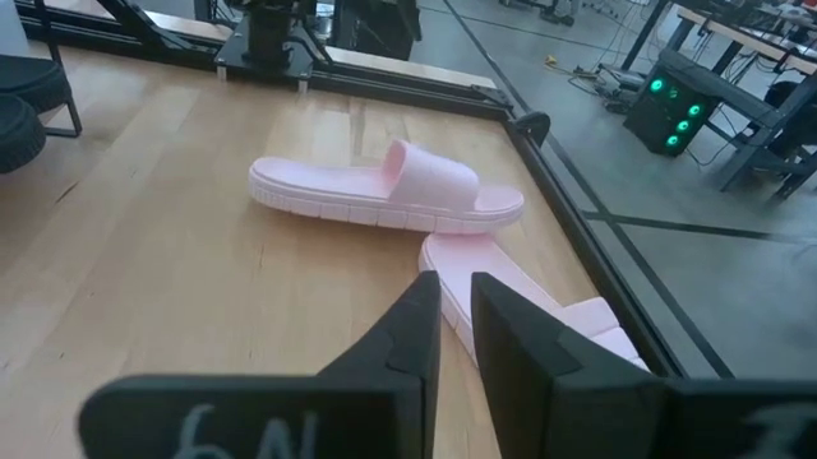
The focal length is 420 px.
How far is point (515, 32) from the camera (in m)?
5.054
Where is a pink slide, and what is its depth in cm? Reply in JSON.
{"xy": [421, 193], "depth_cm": 35.3}
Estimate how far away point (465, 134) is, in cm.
60.6
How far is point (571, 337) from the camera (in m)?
0.070
